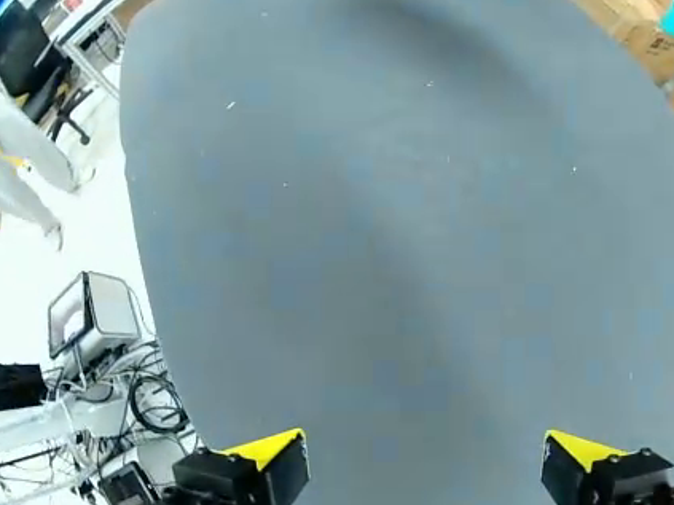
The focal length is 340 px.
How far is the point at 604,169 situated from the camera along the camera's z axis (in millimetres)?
255

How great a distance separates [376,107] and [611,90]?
0.303m

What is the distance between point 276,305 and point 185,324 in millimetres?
90

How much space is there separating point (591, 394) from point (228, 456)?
283 mm

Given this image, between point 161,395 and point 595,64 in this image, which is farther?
point 161,395

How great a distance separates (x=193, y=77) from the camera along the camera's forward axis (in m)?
0.358

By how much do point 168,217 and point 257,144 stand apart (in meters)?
0.111

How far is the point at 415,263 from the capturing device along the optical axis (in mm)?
256

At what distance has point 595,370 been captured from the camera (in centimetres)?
20.9

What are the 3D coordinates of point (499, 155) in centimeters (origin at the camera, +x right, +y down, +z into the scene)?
(14.2, -9.4, 27.1)

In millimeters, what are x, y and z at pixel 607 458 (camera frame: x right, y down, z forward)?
(63, 49, 49)

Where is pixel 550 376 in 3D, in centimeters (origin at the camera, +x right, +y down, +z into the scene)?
(16.9, 9.8, 21.5)

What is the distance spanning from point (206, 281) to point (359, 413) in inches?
6.68

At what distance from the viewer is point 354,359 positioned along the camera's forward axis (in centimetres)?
24.3

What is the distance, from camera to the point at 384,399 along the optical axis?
0.761ft

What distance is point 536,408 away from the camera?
210 mm

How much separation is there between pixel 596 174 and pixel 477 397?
9.85 inches

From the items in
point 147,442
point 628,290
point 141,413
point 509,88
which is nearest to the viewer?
point 628,290

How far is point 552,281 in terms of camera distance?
235 mm

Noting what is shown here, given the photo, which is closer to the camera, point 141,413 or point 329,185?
point 329,185

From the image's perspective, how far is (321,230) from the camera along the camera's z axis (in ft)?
0.898

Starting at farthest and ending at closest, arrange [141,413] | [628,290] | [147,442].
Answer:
[141,413] → [147,442] → [628,290]
